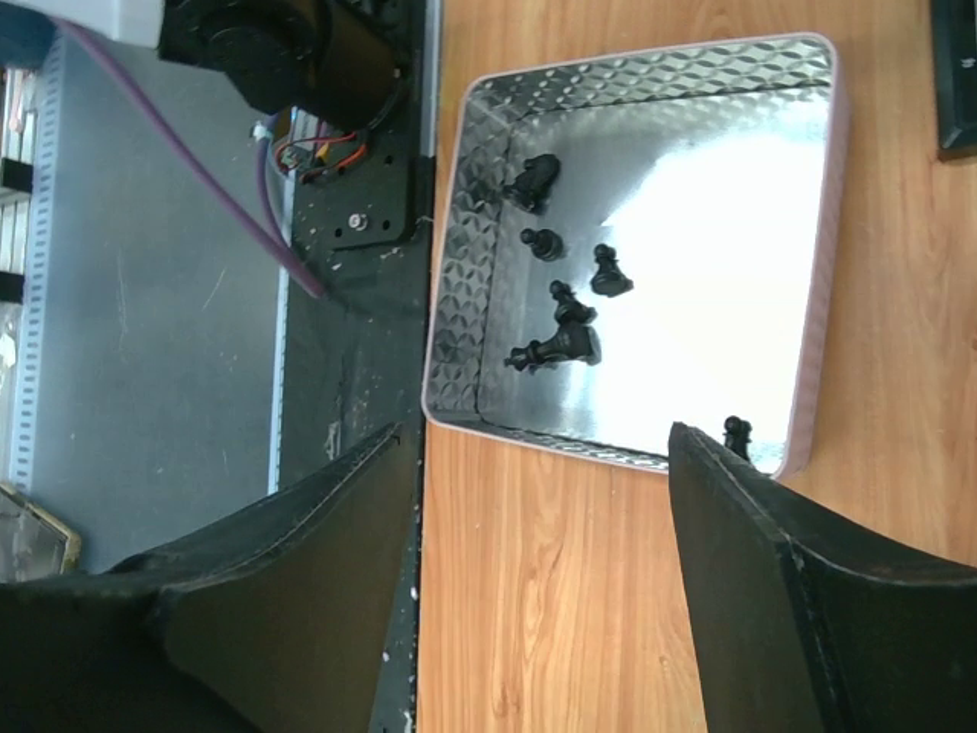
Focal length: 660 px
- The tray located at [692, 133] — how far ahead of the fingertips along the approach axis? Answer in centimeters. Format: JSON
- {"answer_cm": 20.0}
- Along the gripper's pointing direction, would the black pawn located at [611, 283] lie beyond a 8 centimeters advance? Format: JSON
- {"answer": true}
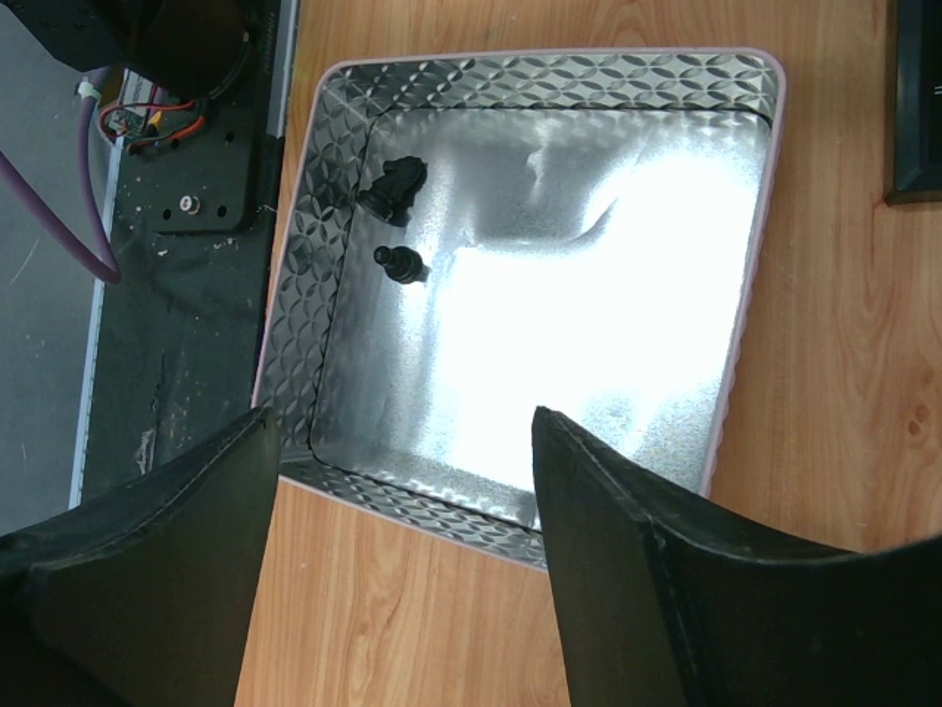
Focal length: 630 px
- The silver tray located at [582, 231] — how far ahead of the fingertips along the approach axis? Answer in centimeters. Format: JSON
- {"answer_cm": 11.6}
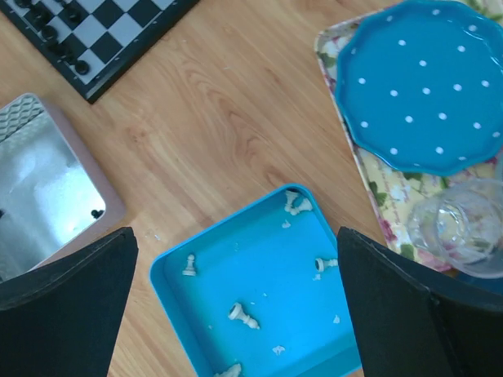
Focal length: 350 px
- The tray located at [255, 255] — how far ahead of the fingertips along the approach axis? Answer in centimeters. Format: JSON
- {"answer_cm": 11.8}
